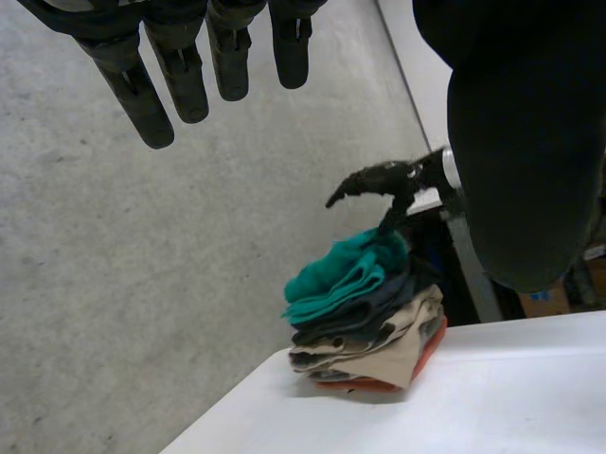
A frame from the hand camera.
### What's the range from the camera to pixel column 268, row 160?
around 116.0 cm

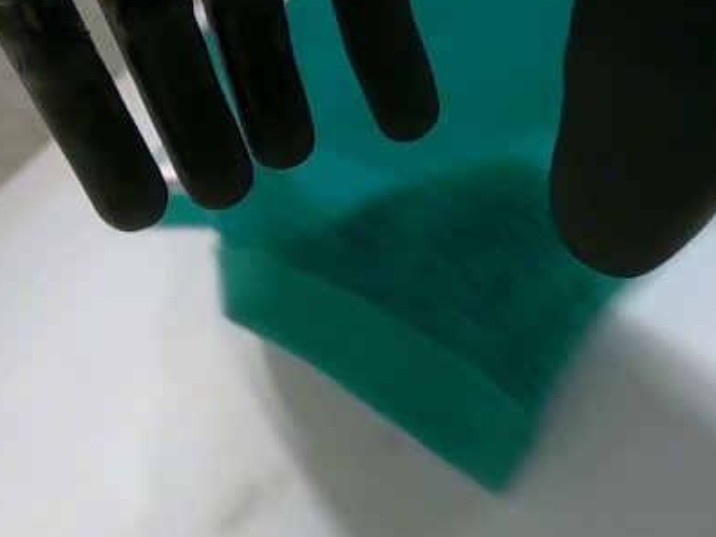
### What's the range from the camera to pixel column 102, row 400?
around 30.7 cm

